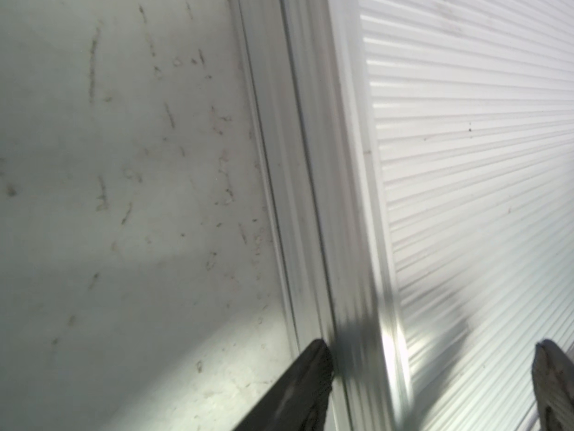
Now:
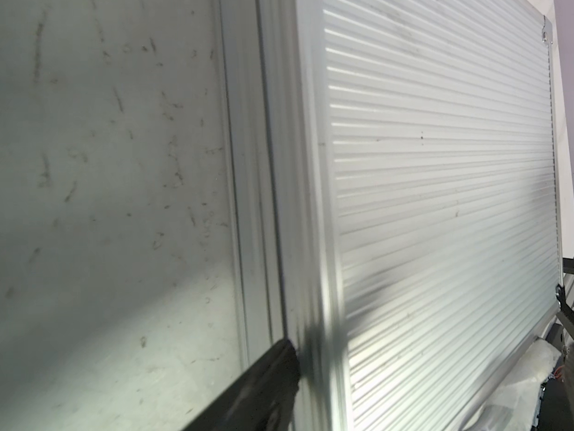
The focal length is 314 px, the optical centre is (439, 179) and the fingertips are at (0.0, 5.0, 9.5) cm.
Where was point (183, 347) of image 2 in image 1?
[238, 371]
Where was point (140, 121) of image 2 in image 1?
[191, 137]
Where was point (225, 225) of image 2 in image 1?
[271, 242]
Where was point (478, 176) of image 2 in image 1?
[527, 165]
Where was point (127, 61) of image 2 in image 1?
[178, 75]
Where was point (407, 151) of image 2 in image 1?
[455, 148]
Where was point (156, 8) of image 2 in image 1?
[204, 19]
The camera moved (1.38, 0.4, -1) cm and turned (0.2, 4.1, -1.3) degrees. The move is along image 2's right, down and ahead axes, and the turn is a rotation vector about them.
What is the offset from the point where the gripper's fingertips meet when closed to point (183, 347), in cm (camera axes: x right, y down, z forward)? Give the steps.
Same point in image 1: (238, 371)
Lens distortion: small
With the camera's turn undone = (238, 371) rotated by (-0.2, -4.1, 1.3) degrees = (200, 377)
Shift in y = 377 - 347 = 30 px
Pixels from centre = 377 - 179 = 198 px
Depth = (focal length · move down - pixels from centre · move ahead) / shift = (314 · 0.4 - 198 · (-1)) / 30 = (125.6 - (-198)) / 30 = 323.6 / 30 = 10.8 cm
Right of the camera ≈ -8.8 cm
Down from the camera ≈ 5.4 cm
Offset = (right, down, depth) - fingertips = (-8.8, 5.4, 10.8) - (0.0, 5.0, 9.5) = (-8.8, 0.4, 1.3) cm
If I closed now, would that point be between the fingertips? no
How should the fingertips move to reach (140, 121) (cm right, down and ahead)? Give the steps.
Same point in image 1: (191, 137)
Lens distortion: small
With the camera's turn undone = (191, 137) rotated by (-0.2, -4.1, 1.3) degrees = (154, 129)
Shift in x = 154 - 140 = 14 px
Pixels from centre = 154 - 439 = -285 px
Depth = (focal length · move right - pixels from centre · move ahead) / shift = (314 · 1.38 - (-285) · (-1)) / 14 = (433.32 - 285) / 14 = 148.32 / 14 = 10.6 cm
Right of the camera ≈ -10.1 cm
Down from the camera ≈ -1.8 cm
Offset = (right, down, depth) - fingertips = (-10.1, -1.8, 10.6) - (0.0, 5.0, 9.5) = (-10.1, -6.8, 1.1) cm
If I closed now, would that point be between the fingertips? no
